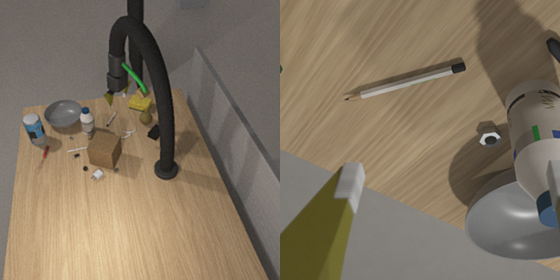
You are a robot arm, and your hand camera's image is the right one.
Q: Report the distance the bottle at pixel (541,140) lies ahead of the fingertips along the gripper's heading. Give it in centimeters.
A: 10.5cm
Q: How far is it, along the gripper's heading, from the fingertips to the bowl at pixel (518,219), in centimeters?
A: 17.6cm
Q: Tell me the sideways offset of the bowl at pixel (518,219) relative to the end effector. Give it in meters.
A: right 0.067m
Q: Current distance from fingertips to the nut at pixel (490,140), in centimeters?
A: 23.5cm
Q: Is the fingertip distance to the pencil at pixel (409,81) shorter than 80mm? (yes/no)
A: no
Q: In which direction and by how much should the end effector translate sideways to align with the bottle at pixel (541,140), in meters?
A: right 0.059m
